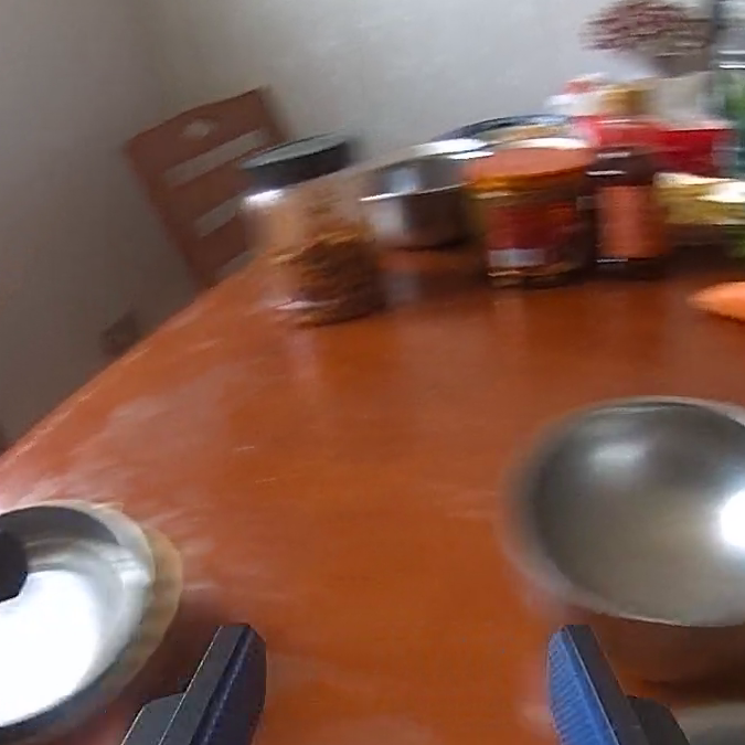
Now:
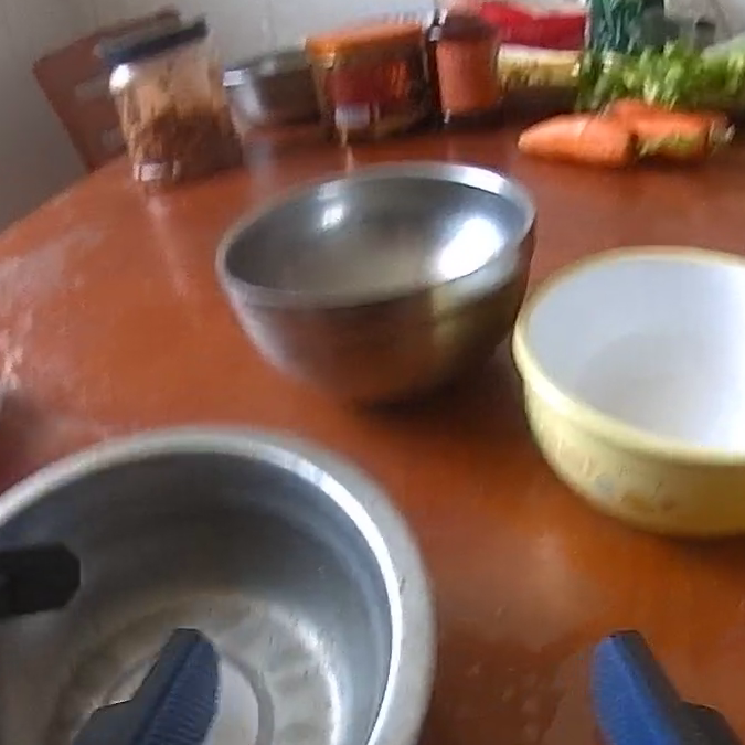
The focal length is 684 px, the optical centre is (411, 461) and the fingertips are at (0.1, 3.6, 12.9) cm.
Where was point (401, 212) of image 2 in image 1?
[680, 461]
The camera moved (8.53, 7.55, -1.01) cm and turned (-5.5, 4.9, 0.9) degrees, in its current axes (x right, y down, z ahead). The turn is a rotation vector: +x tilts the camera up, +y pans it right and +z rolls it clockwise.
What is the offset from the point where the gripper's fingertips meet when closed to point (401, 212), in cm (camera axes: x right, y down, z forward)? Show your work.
Match in image 1: (680, 461)
Lens distortion: small
With the camera's turn undone = (680, 461) rotated by (5.5, -4.9, -0.9) degrees = (615, 392)
Parallax in x = 615 - 401 = 214 px
Pixels from centre = 615 - 411 = 204 px
Depth = (focal length · move right - pixels from centre · move ahead) / parallax = (684 · 8.53 - 204 · (-1.01)) / 214 = (5834.52 - (-206.04)) / 214 = 6040.56 / 214 = 28.2 cm
Right of the camera ≈ -0.4 cm
Down from the camera ≈ -10.8 cm
From the fingertips = (right, down, depth) - fingertips = (-0.4, -10.8, 28.2) - (0.1, 3.6, 12.9) = (-0.5, -14.4, 15.3) cm
Between the fingers? no
